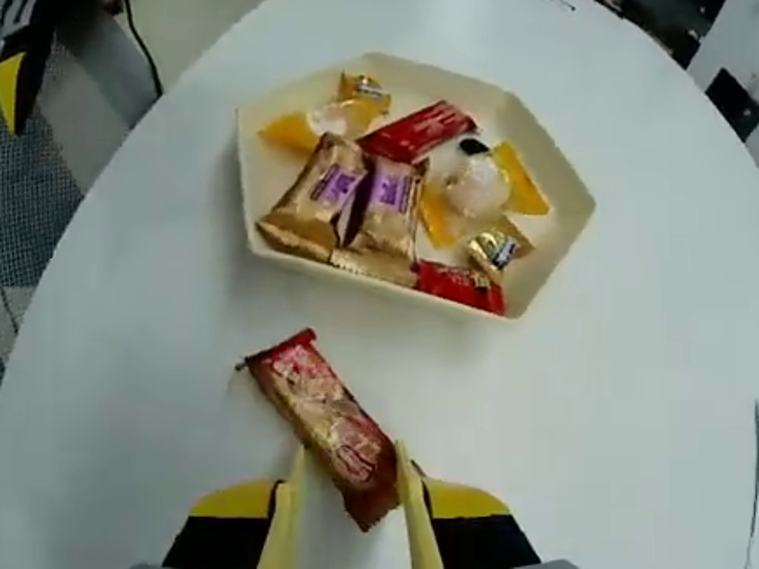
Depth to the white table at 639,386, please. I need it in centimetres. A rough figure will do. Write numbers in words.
seventeen centimetres

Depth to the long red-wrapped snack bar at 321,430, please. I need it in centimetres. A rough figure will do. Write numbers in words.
fourteen centimetres

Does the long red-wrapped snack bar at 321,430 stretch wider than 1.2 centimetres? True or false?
true

